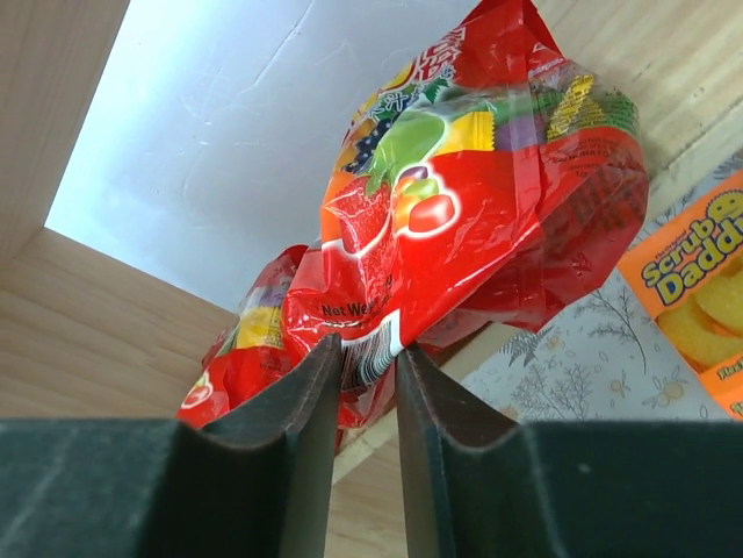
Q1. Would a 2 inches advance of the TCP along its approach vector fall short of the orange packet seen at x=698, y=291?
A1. Yep.

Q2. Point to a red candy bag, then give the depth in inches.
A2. x=464, y=197, 5.4 inches

